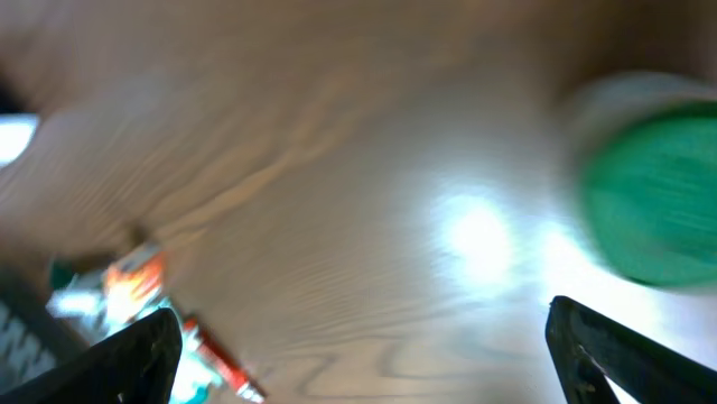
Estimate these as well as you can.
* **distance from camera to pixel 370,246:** 291 millimetres
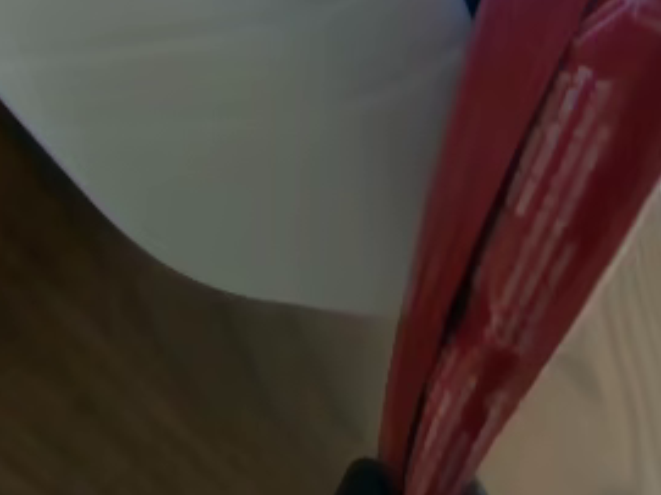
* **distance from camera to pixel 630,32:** 63 millimetres
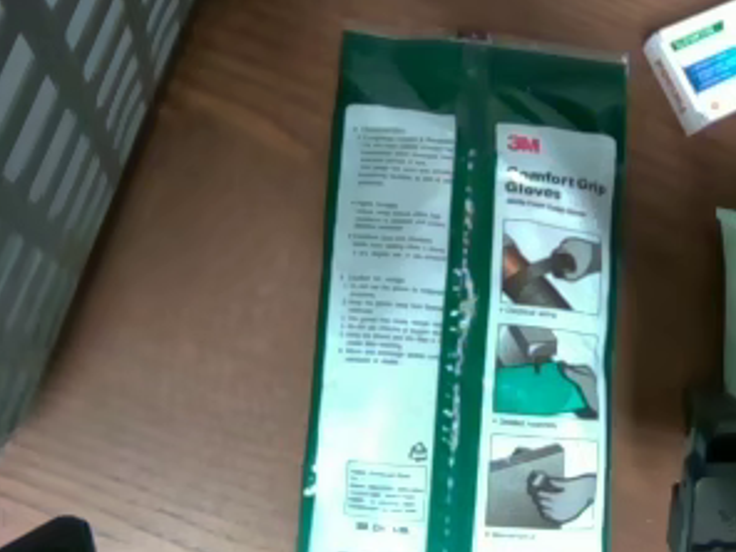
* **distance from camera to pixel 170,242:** 364 millimetres
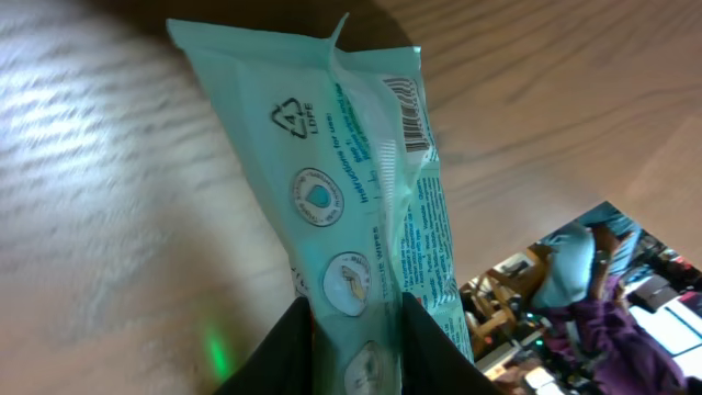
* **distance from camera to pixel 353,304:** 79 millimetres
